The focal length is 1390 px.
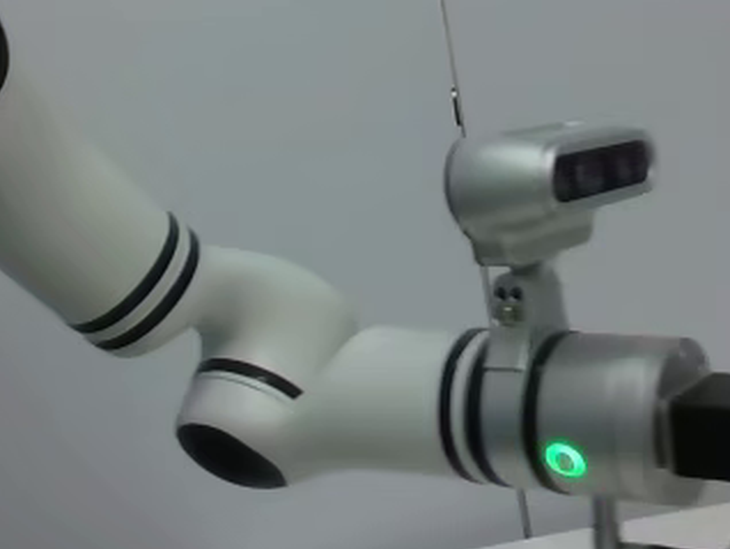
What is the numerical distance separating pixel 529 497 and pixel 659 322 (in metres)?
0.141

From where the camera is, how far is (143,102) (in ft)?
2.855

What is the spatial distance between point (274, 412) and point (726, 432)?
201mm

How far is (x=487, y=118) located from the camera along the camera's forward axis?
87.6 centimetres

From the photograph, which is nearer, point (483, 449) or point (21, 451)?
point (483, 449)

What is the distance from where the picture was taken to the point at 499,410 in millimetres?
571

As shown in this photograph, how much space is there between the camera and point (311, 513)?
0.910 m

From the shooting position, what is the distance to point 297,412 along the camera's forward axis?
0.623 metres

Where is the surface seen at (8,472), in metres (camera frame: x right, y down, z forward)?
(-0.227, 0.125, 0.899)

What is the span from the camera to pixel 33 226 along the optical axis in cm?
55.6

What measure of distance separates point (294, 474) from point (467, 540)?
1.017 ft

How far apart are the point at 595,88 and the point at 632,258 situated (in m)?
0.112

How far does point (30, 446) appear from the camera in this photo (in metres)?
0.897

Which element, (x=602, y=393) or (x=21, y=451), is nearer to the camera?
(x=602, y=393)

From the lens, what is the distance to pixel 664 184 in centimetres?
88.7

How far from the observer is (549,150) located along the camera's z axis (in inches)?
21.20

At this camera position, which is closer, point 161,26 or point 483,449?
point 483,449

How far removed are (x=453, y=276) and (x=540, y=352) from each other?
0.322 meters

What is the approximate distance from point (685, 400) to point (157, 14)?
46.6 centimetres

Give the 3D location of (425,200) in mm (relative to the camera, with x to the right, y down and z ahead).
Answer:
(39, -47, 883)

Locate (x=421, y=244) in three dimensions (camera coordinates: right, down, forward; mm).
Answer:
(36, -19, 887)
